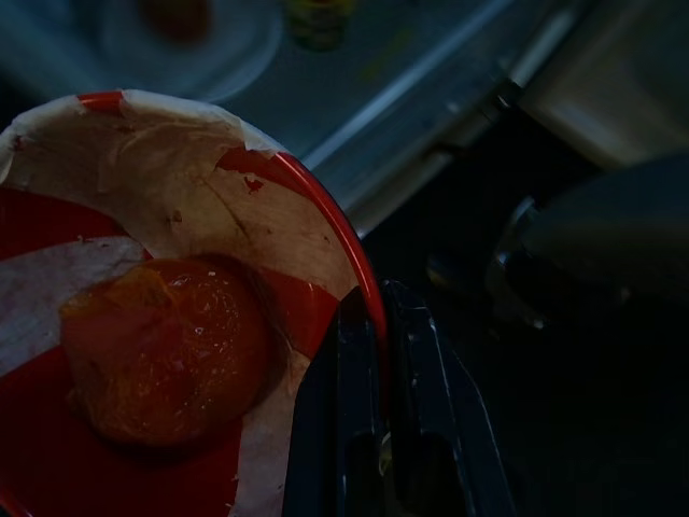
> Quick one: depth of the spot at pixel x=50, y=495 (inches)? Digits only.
4.8
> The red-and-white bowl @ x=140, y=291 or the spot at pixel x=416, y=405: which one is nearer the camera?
spot at pixel x=416, y=405
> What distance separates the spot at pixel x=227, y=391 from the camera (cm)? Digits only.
13.3
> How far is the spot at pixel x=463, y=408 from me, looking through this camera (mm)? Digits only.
68
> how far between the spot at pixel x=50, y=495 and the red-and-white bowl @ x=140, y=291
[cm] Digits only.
6.1
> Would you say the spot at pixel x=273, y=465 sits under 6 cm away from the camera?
No
